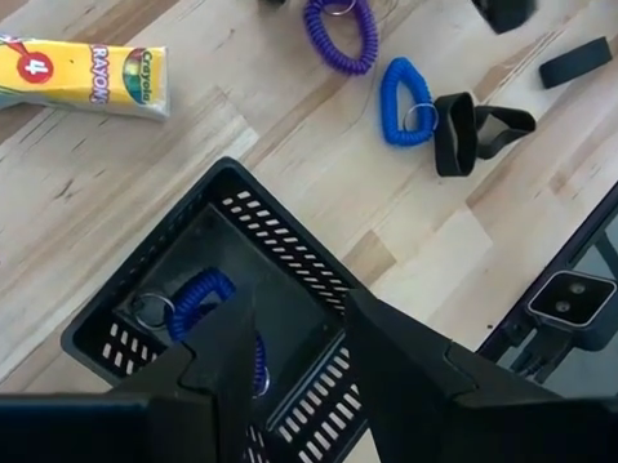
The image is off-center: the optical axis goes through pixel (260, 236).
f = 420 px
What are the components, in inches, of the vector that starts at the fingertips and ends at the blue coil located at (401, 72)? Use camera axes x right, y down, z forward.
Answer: (3.3, -5.0, 6.5)
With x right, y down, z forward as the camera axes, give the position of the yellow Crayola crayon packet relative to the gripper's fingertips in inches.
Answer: (-3.7, -3.8, 3.6)
